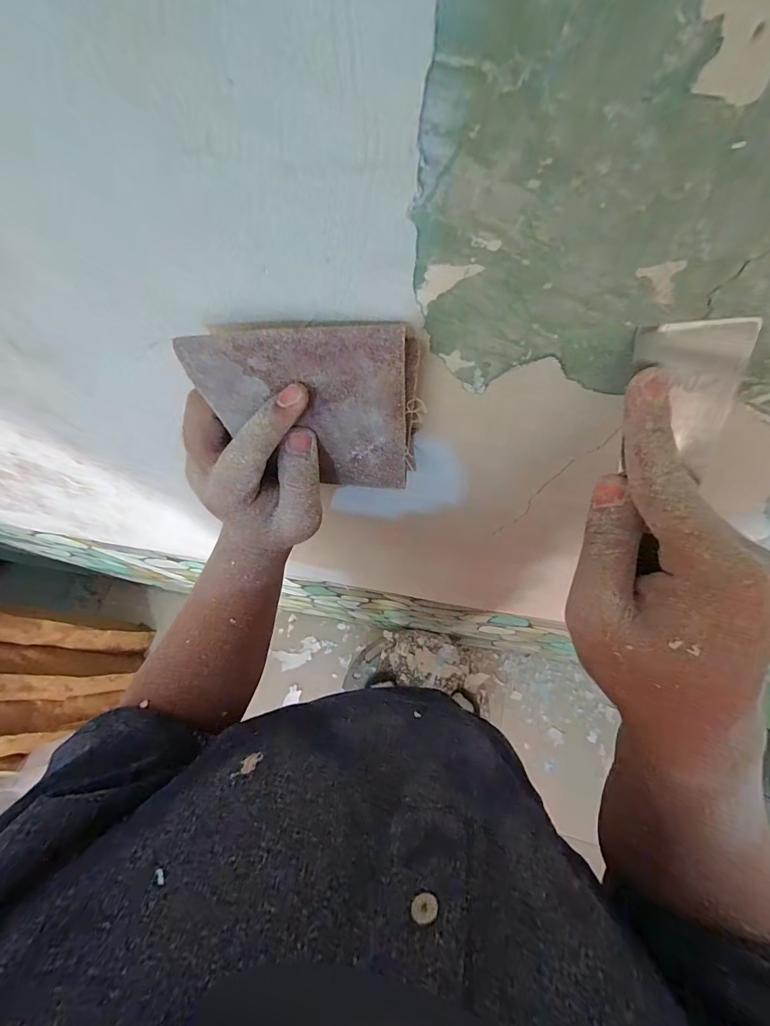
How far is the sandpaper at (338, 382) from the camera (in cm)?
21.8
